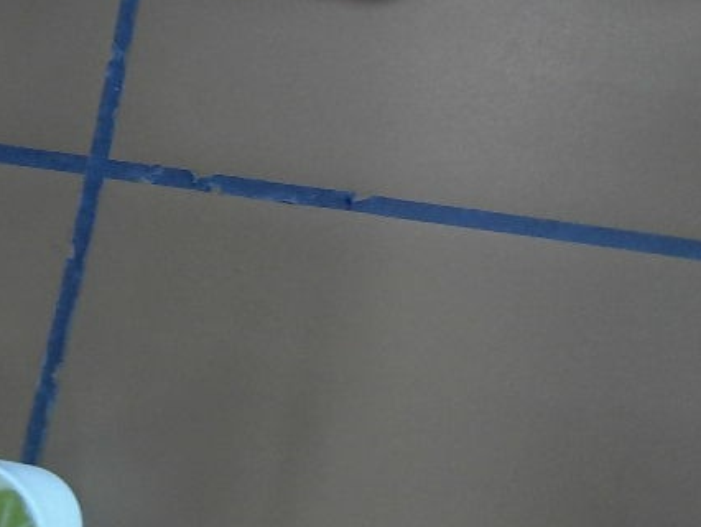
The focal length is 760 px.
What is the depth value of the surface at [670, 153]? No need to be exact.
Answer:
About 0.39 m
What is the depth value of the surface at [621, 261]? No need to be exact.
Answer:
About 0.38 m
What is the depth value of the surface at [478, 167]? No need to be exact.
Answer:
About 0.39 m
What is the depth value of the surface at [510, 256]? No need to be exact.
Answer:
About 0.38 m
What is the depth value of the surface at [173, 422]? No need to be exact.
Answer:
About 0.35 m
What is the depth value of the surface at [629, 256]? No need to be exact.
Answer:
About 0.38 m
